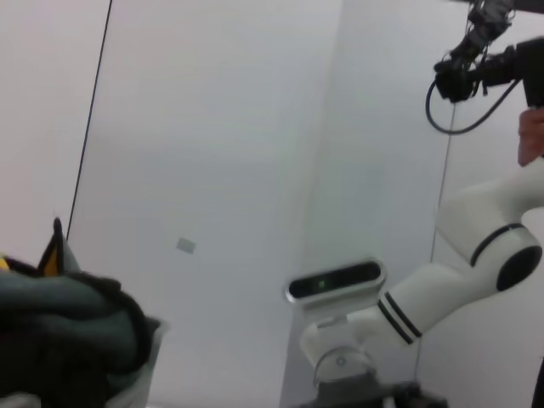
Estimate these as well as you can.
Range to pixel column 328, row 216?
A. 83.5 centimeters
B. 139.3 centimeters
B.
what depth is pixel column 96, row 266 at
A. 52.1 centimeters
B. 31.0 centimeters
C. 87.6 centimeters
C.
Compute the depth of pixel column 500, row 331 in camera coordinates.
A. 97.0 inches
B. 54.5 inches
B.
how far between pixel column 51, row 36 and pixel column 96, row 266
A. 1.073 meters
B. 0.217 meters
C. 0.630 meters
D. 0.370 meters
D.
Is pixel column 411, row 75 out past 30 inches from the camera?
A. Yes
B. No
A.
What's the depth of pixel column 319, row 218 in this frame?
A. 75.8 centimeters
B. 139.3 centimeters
B.
